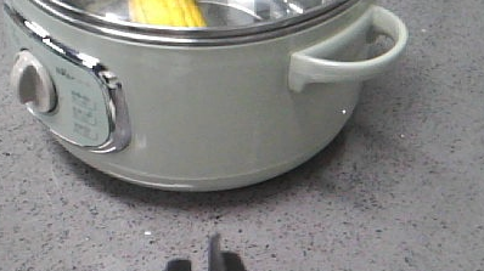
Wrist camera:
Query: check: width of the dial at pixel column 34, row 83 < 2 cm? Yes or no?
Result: no
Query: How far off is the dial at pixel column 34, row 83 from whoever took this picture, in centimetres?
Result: In camera coordinates, the dial at pixel column 34, row 83 has a depth of 35.2 cm.
